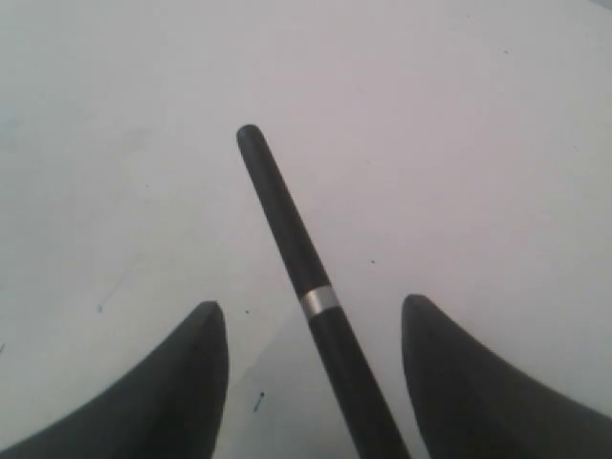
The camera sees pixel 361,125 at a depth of 7.7 inches.
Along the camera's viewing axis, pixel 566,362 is 5.8 inches out.
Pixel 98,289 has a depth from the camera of 5.9 inches.
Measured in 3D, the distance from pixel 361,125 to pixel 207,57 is 3.0 inches.
